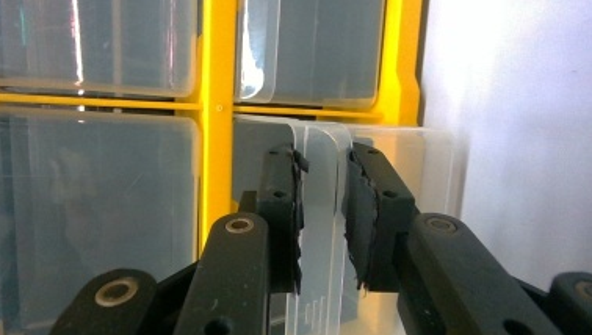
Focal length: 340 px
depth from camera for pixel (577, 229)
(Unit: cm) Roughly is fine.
~13 cm.
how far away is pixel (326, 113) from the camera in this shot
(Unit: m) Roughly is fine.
~0.16 m.
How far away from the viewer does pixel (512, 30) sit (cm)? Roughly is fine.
~14 cm.
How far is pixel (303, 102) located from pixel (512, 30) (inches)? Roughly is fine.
~4 in.
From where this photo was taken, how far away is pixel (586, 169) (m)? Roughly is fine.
~0.13 m.
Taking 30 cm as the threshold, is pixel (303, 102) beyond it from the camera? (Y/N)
N.
